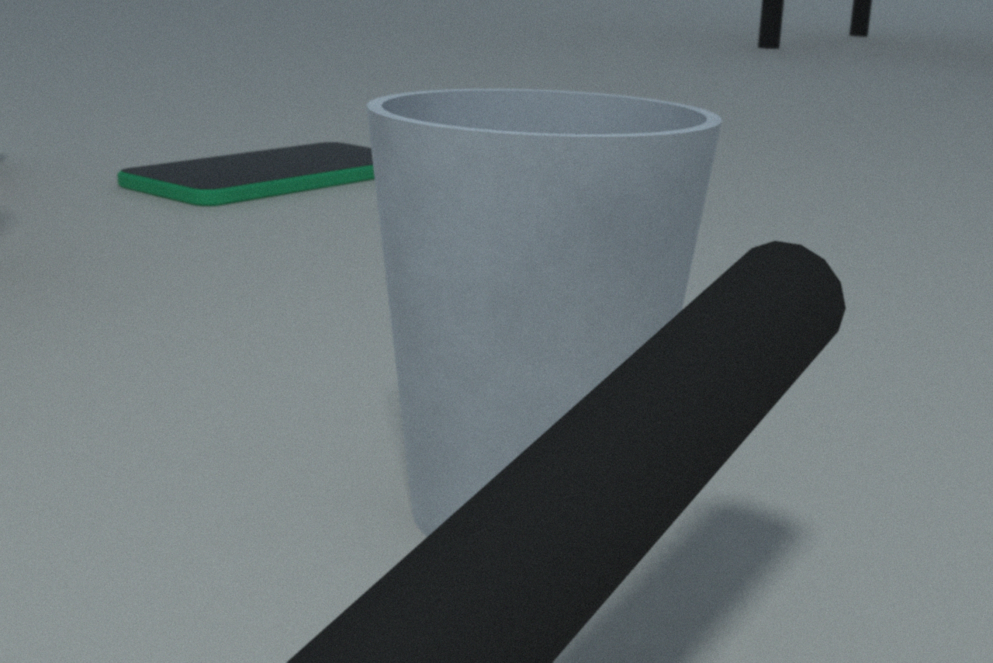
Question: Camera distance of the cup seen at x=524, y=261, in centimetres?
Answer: Maybe 24.0 centimetres.

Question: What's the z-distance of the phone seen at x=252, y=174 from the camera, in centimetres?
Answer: The phone seen at x=252, y=174 sits about 63.6 centimetres away.

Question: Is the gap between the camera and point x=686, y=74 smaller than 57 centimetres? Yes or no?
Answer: no

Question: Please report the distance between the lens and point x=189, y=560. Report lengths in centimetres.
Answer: It's about 26.4 centimetres away.

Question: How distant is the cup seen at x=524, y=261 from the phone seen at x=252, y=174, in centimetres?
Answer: approx 42.2 centimetres

